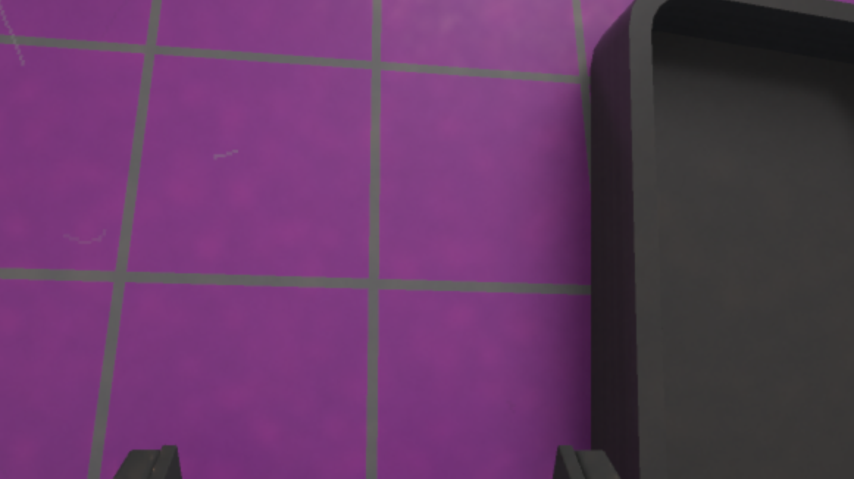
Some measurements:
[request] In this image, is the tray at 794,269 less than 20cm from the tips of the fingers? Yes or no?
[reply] Yes
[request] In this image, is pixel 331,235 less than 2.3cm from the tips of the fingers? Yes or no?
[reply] No
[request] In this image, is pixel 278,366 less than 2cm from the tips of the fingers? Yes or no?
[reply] No
